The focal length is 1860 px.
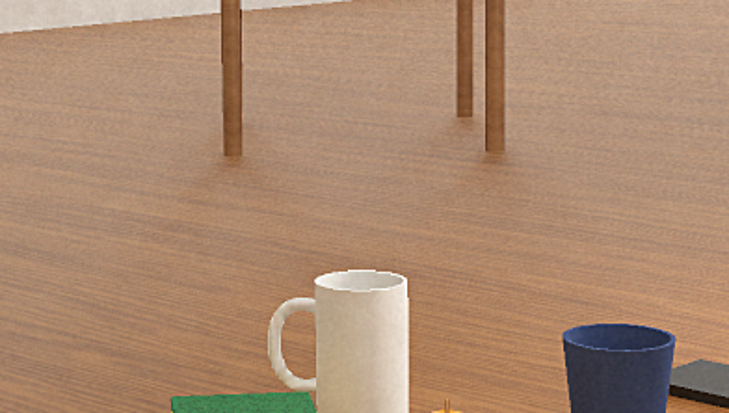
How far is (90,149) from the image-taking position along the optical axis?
9.068 feet

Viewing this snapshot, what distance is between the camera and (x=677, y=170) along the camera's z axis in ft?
8.34

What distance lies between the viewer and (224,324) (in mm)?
1703

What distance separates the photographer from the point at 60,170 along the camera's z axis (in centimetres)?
257.7

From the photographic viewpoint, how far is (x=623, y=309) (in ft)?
5.77

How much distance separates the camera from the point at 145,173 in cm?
254.1

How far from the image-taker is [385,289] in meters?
1.37

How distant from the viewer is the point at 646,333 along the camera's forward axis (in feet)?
4.25
